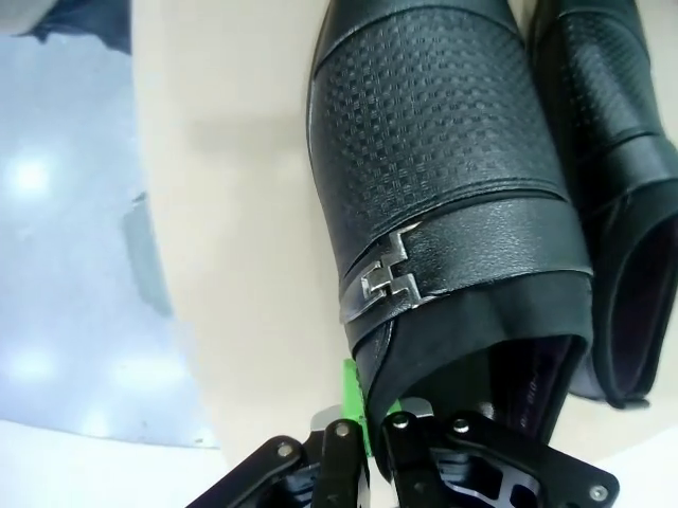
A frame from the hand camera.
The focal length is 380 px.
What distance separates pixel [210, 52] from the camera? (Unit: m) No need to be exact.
0.18

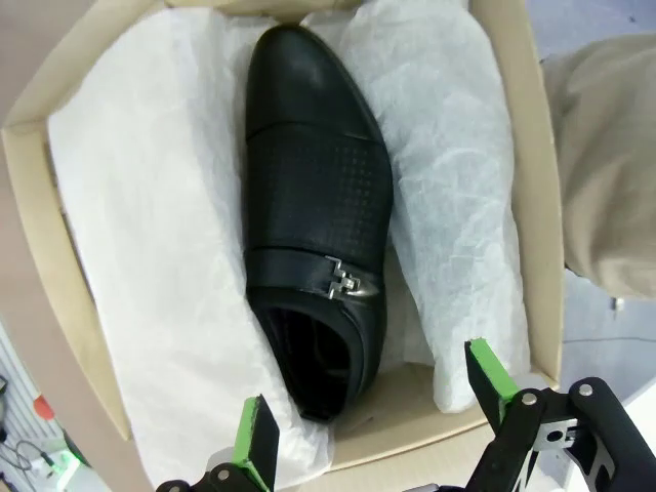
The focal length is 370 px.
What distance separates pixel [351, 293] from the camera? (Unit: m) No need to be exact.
0.22

